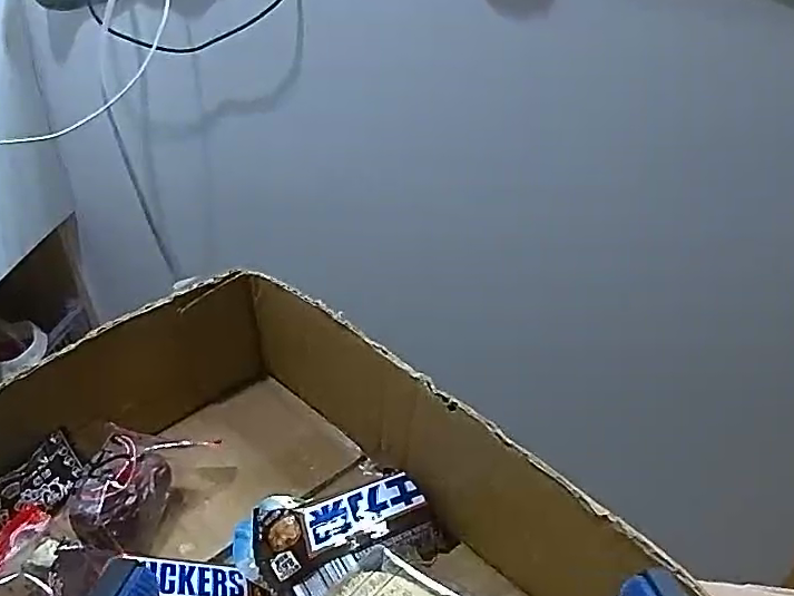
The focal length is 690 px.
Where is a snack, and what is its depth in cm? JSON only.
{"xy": [302, 548], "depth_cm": 22.3}
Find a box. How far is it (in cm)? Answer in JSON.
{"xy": [234, 362], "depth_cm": 31.8}
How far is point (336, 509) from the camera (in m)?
0.24
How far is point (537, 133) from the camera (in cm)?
53.2
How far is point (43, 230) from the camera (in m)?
0.70
